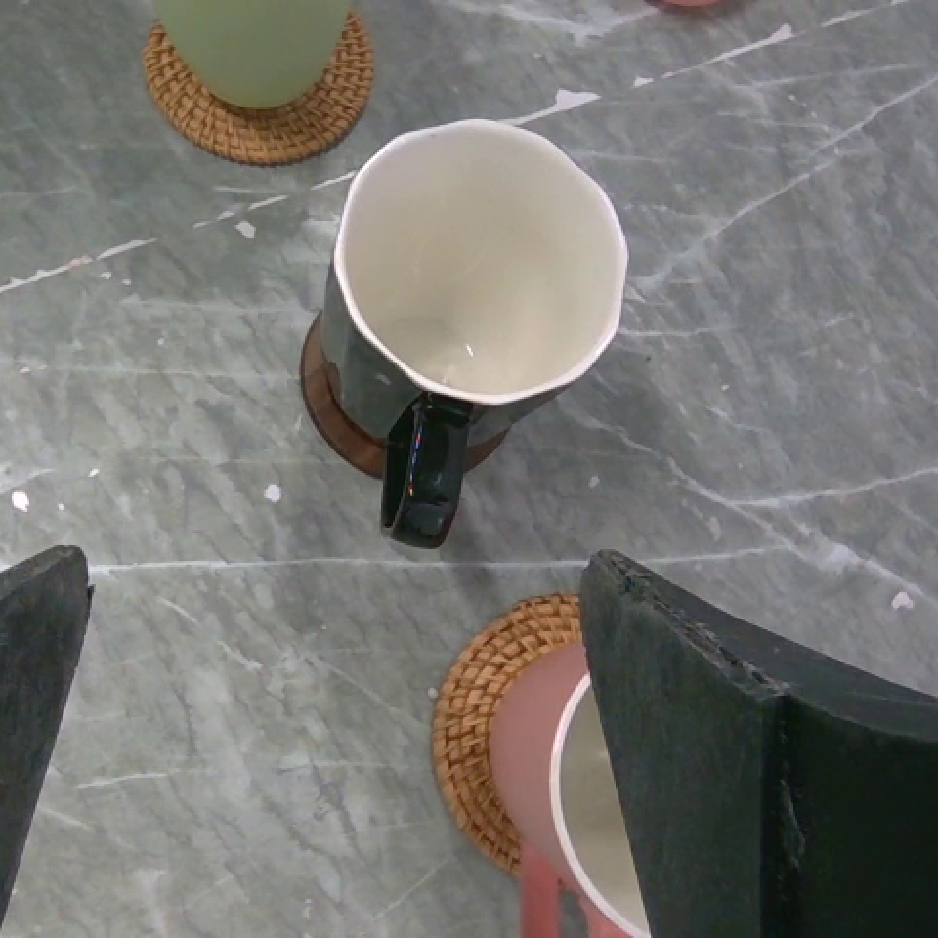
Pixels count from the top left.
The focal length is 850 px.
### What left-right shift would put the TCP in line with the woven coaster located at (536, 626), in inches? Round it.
3 in right.

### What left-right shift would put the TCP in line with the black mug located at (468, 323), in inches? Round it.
2 in right.

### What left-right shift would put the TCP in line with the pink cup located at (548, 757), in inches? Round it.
2 in right.

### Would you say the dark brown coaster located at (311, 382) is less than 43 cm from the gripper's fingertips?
Yes.

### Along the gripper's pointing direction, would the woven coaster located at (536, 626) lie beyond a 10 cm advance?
No.

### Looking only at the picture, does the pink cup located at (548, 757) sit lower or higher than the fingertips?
Lower.

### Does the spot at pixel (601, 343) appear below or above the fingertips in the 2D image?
Above.

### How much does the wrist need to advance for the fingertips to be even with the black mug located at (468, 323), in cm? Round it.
~18 cm.

